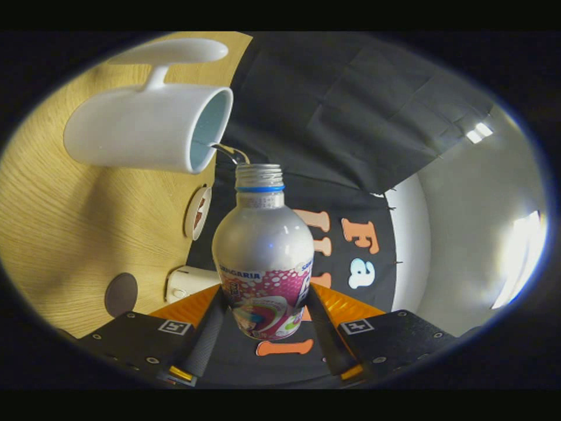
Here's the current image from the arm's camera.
Subtracting the depth of the black booth cloth @ 350,117 from that of the point at 362,273 gives 24 centimetres.
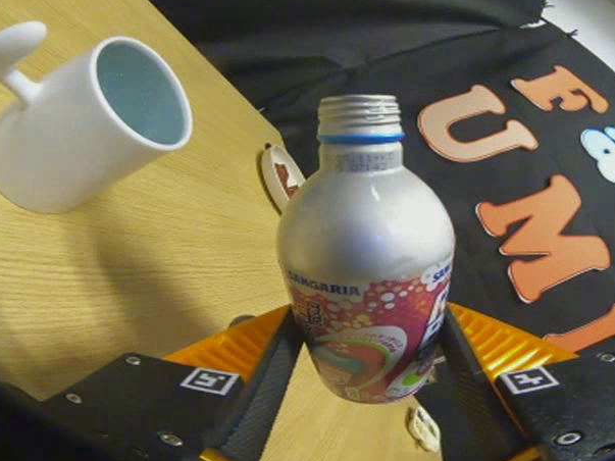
Subtracting the depth of the bottle @ 365,261 from that of the table @ 107,261 gives 10 centimetres.
